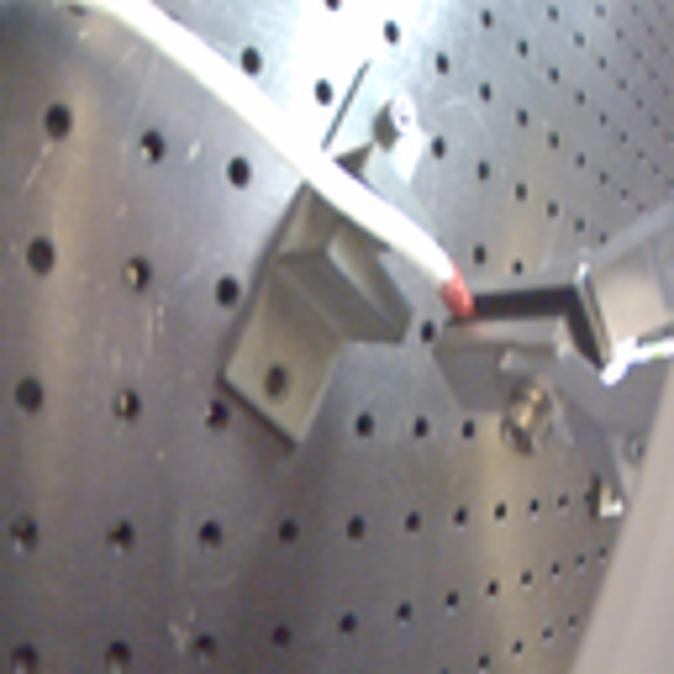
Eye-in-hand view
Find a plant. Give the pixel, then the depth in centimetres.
There isn't a plant in this view.
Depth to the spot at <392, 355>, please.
18 cm
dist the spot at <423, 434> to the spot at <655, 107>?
26 cm
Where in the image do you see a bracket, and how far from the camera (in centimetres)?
<313, 323>, 16 cm
